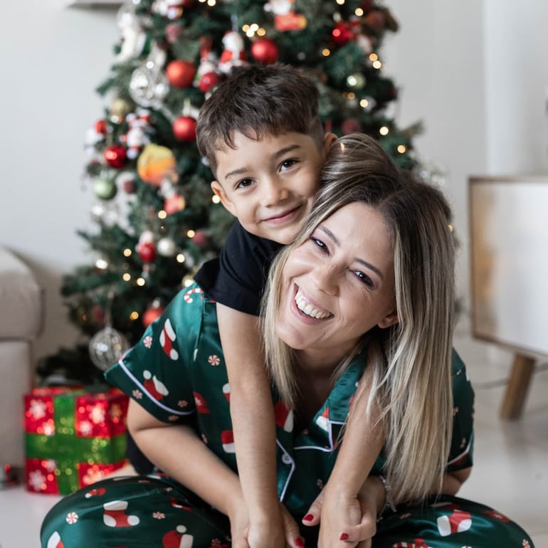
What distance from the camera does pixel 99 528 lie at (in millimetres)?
1208

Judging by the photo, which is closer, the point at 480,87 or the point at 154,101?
the point at 154,101

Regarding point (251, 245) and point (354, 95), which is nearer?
point (251, 245)

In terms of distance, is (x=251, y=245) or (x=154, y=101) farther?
(x=154, y=101)

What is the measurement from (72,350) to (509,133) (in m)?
1.78

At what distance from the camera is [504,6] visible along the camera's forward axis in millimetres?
3184

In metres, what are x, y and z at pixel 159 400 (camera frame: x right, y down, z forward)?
(-0.18, 0.20, 1.36)

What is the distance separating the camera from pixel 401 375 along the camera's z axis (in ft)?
3.95

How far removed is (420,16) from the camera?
3205mm

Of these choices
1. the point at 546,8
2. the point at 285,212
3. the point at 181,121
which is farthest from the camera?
the point at 546,8

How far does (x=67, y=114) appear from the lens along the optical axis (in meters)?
2.73

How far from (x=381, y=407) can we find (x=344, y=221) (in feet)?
0.89

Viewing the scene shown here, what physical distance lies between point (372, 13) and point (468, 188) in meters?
0.62

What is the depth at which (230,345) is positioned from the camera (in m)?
1.23

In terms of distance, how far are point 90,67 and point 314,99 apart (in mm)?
1648

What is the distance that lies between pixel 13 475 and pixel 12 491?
62 mm

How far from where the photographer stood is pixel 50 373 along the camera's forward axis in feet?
8.22

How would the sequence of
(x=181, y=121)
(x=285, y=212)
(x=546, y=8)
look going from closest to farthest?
1. (x=285, y=212)
2. (x=181, y=121)
3. (x=546, y=8)

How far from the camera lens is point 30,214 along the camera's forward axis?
2703 millimetres

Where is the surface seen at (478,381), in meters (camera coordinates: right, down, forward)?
(0.70, 0.37, 2.94)

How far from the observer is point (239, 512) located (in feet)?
3.98

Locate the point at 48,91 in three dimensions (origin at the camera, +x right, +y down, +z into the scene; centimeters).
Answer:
(-71, -57, 270)

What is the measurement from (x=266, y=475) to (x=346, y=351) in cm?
22
